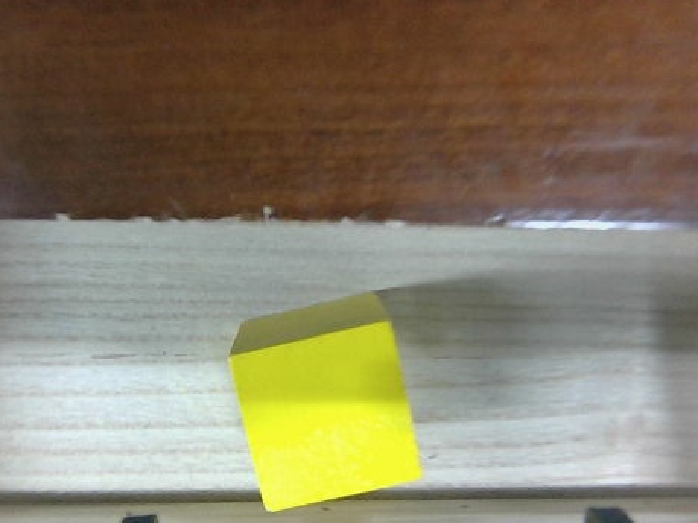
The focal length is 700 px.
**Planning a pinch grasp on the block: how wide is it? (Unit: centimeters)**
5 cm

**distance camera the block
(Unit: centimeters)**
22 cm

